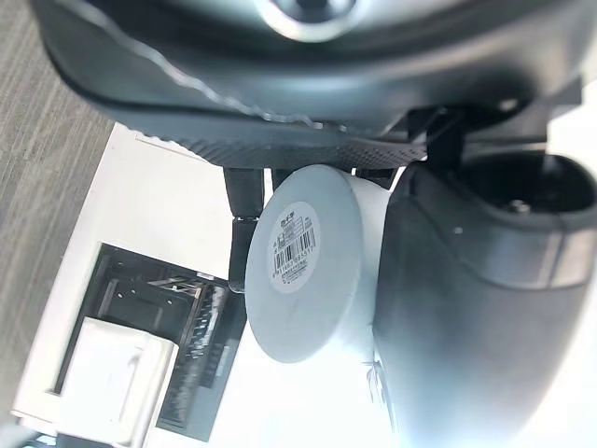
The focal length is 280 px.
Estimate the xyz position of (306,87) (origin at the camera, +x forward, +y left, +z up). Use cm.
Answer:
(4.5, 0.1, 2.4)

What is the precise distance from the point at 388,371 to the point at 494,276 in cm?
3.5

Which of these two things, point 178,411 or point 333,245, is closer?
point 333,245

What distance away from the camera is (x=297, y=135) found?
0.060 metres

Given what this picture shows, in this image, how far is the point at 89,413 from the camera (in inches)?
25.62

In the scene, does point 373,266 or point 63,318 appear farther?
point 63,318

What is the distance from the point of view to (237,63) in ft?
0.138

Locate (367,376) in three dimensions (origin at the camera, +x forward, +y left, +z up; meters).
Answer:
(0.073, -0.015, -0.036)

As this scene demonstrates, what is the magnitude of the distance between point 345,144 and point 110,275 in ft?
3.762

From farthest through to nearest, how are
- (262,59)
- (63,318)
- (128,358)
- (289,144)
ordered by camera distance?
(63,318) > (128,358) > (289,144) > (262,59)

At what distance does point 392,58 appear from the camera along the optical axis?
0.134ft

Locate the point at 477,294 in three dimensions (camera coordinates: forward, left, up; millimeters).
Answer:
(46, -27, -9)

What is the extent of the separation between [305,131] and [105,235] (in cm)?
114.9

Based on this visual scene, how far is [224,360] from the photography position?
38.39 inches

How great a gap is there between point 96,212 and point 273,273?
1136 millimetres

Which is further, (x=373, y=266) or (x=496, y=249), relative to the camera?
(x=373, y=266)

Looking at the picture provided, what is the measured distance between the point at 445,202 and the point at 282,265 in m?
0.059

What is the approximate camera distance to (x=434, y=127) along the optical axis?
55 mm

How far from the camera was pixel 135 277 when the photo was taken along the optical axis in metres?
0.969

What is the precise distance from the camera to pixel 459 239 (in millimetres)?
46

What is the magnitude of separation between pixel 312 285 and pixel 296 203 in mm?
31

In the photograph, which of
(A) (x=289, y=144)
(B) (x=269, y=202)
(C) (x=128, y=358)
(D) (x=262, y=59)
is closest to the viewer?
(D) (x=262, y=59)

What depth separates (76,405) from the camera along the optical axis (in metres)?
0.650
